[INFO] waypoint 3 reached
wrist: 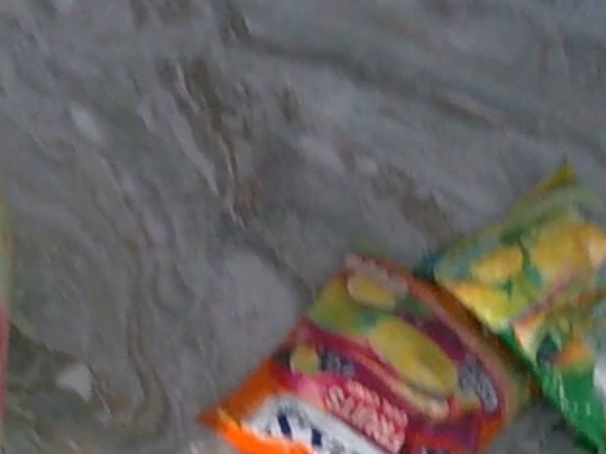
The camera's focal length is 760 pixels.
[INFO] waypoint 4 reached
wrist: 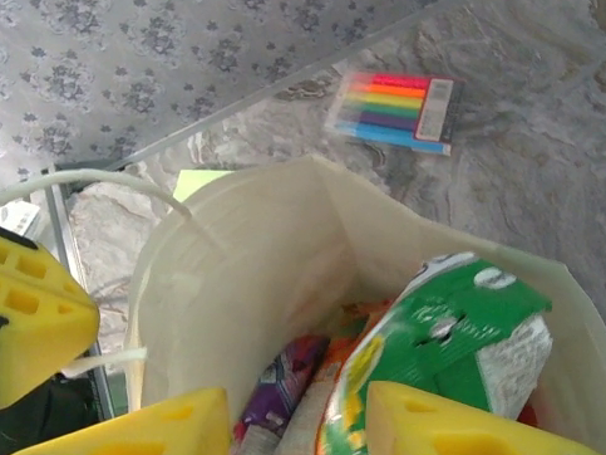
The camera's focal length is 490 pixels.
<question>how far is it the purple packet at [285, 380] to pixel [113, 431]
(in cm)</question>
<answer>25.8 cm</answer>
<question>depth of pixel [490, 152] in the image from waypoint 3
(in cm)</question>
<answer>53.5 cm</answer>
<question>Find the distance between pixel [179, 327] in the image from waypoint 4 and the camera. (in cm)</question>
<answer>25.1 cm</answer>
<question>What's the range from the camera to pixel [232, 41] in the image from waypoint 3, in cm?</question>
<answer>55.2 cm</answer>
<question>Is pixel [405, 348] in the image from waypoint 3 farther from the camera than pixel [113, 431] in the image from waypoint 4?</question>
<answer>yes</answer>
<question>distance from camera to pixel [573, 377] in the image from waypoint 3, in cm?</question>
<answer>41.2 cm</answer>
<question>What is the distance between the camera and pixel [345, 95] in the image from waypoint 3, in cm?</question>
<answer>54.2 cm</answer>
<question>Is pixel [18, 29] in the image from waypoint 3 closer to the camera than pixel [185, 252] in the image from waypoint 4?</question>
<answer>no</answer>
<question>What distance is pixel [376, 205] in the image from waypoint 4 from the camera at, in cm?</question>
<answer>22.8 cm</answer>
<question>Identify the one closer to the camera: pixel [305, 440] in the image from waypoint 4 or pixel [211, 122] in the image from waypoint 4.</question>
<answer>pixel [305, 440] in the image from waypoint 4</answer>
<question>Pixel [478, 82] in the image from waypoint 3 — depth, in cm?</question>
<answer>56.6 cm</answer>
